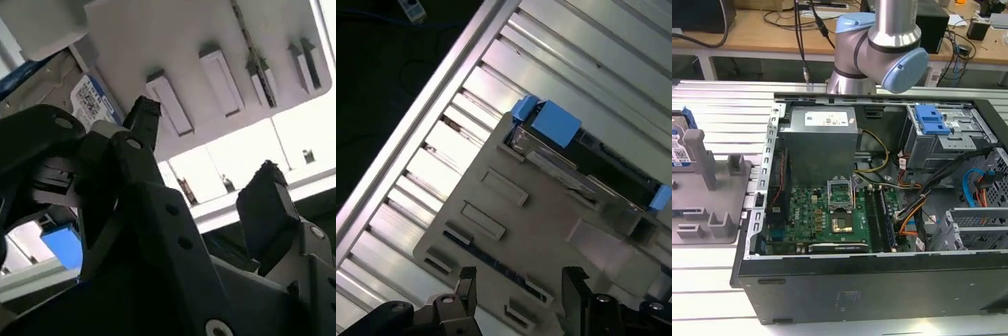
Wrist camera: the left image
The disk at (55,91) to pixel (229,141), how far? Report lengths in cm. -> 17.2 centimetres
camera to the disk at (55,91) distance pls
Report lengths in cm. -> 22.7 centimetres
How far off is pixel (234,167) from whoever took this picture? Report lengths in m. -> 0.359 metres
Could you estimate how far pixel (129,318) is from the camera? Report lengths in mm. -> 69 millimetres
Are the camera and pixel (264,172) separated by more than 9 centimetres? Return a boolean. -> True
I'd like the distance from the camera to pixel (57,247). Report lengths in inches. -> 8.1 inches
